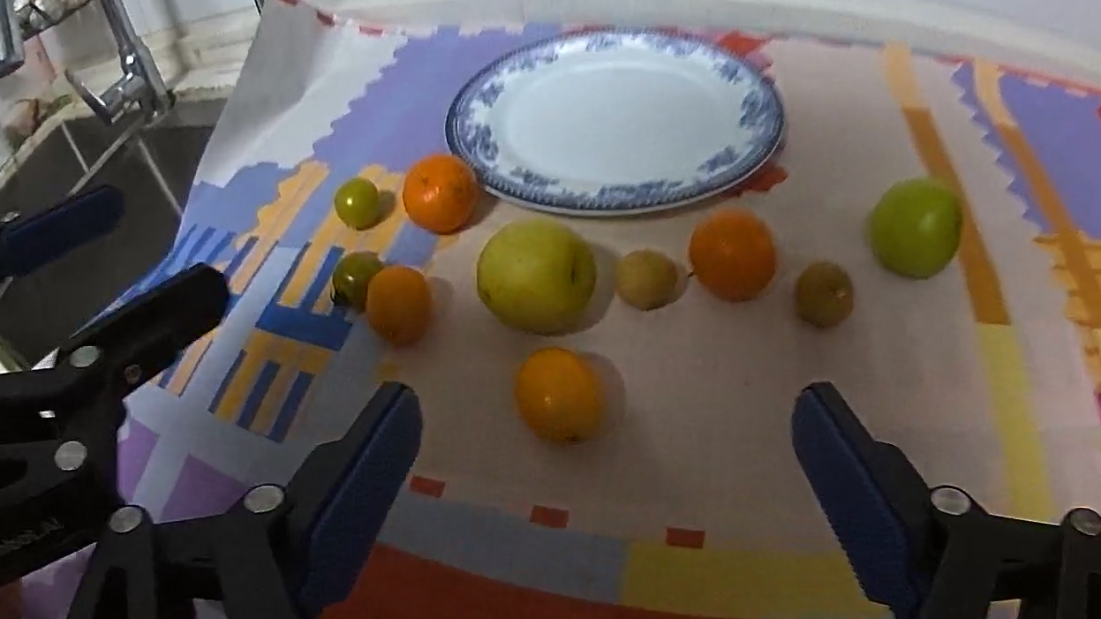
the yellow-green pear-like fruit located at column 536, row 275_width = 51 mm
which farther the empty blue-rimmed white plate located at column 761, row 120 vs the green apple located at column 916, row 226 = the empty blue-rimmed white plate
